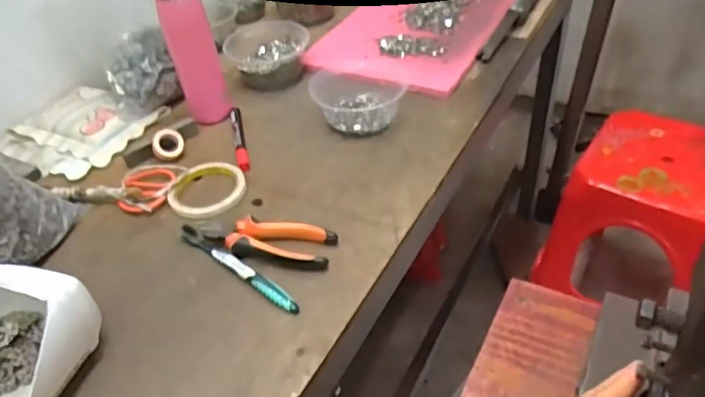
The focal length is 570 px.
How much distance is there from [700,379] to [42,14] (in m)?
0.907

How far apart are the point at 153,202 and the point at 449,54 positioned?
1.643ft

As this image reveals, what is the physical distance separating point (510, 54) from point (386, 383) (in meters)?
0.751

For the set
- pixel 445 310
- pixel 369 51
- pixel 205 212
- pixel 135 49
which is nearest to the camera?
pixel 205 212

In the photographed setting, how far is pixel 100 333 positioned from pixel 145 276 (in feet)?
0.258

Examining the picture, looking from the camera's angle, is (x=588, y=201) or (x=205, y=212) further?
(x=588, y=201)

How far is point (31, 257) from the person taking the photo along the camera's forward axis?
0.609 m

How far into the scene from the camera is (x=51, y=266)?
0.630 m

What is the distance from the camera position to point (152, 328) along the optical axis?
55.8cm

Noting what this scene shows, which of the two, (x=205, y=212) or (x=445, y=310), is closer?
(x=205, y=212)

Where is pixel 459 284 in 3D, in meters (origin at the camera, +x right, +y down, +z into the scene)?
(0.243, 0.195, 1.288)

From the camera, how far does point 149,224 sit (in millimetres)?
673

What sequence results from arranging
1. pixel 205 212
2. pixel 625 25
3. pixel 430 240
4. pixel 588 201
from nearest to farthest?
pixel 205 212
pixel 588 201
pixel 430 240
pixel 625 25

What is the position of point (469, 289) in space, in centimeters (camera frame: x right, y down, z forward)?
(26.6, 20.7, 128.9)

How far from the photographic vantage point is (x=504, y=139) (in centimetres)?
187.7

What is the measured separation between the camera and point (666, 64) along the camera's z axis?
1723mm

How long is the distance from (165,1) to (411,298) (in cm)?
89.1

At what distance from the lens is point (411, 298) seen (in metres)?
1.355

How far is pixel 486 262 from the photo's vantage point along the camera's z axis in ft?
4.393

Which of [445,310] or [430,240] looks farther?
[430,240]

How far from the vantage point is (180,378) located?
0.517 metres

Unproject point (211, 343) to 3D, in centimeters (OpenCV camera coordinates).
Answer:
(-13.5, 13.9, 54.2)

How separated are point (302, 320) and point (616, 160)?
78.3 centimetres
